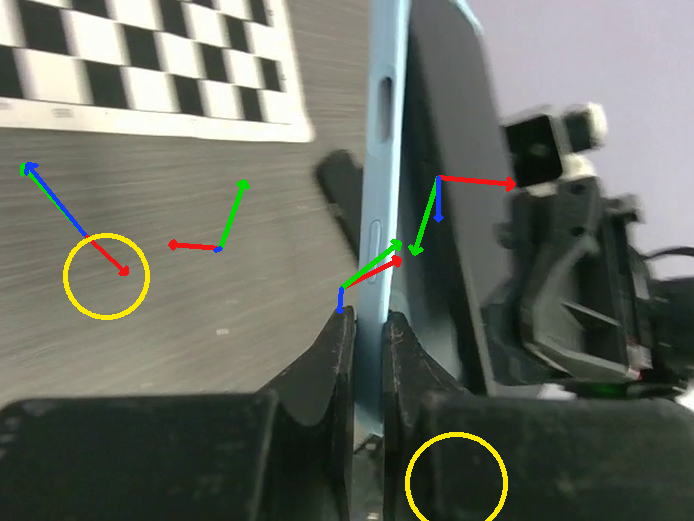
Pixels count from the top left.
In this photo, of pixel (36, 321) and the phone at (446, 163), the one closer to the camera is the phone at (446, 163).
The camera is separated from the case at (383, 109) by 125 mm.
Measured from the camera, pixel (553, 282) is 176 mm away.
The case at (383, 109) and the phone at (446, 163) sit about 49 mm from each other.
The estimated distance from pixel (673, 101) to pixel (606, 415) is 774 mm.
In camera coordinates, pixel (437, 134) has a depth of 163 mm.
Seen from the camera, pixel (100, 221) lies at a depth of 367 mm.
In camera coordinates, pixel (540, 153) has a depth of 264 mm.
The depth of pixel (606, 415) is 33 mm.
